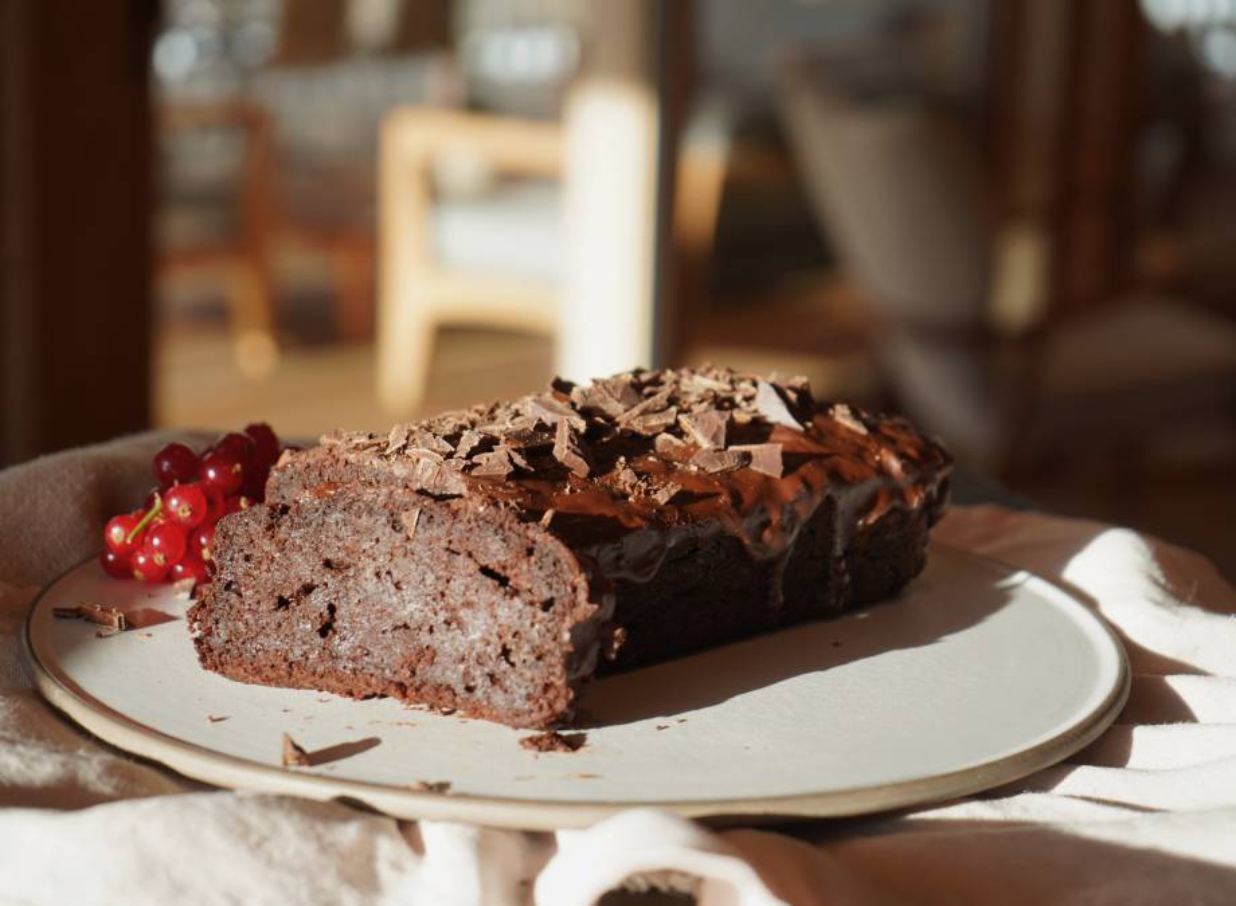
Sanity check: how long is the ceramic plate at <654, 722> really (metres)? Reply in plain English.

The overall length of the ceramic plate at <654, 722> works out to 0.246 m.

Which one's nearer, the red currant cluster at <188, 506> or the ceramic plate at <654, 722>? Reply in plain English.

Depth-wise, of the red currant cluster at <188, 506> and the ceramic plate at <654, 722>, the nearer is the ceramic plate.

